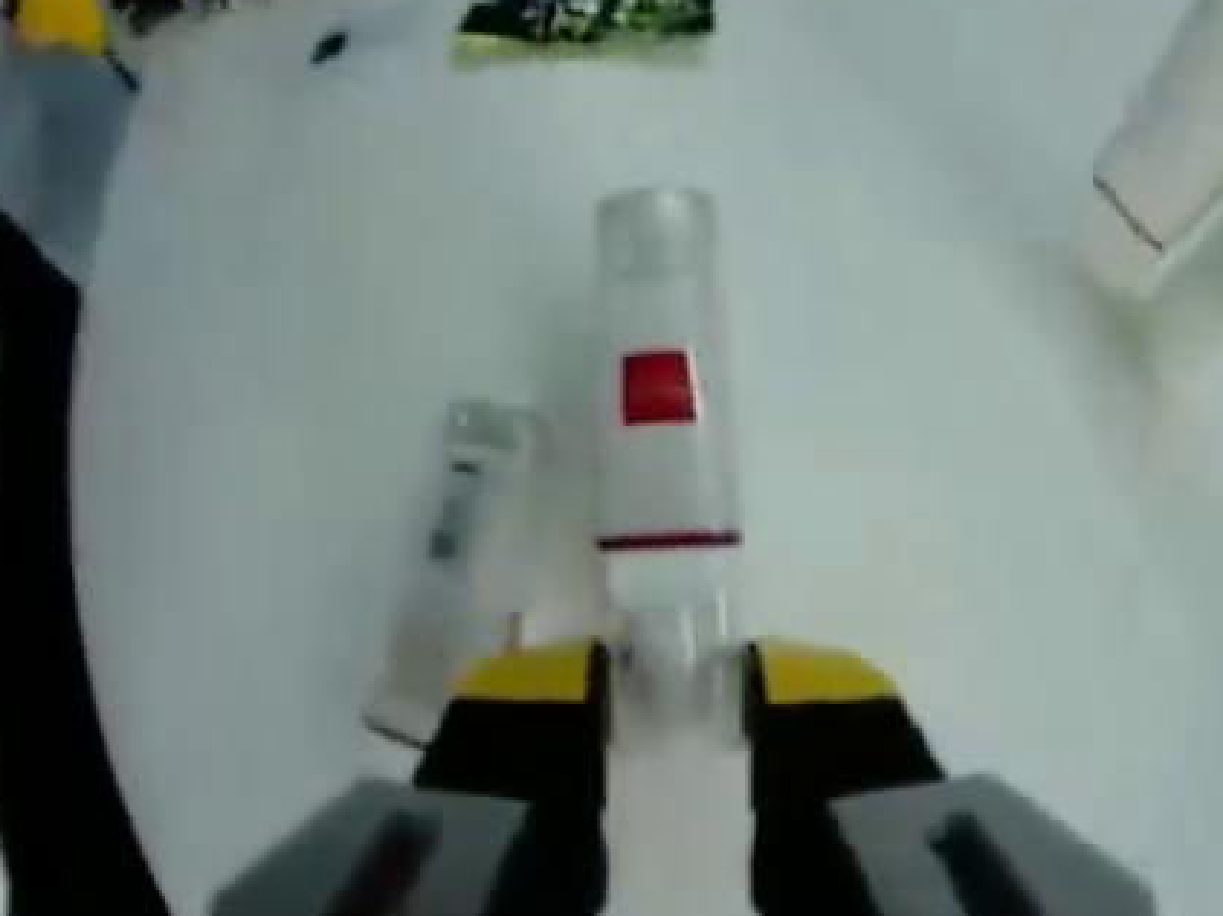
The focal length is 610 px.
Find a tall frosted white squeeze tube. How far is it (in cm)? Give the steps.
Pixel: (665, 415)
Endpoints: (598, 455), (734, 455)
Size in the image = 734 - 598 = 136 px
True size ≈ 2.5 cm
Depth = focal length × true size / size in the image = 610 × 2.5 / 136 = 11.2 cm
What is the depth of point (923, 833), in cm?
4.6
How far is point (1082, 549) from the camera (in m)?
0.152
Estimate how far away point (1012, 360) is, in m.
0.179
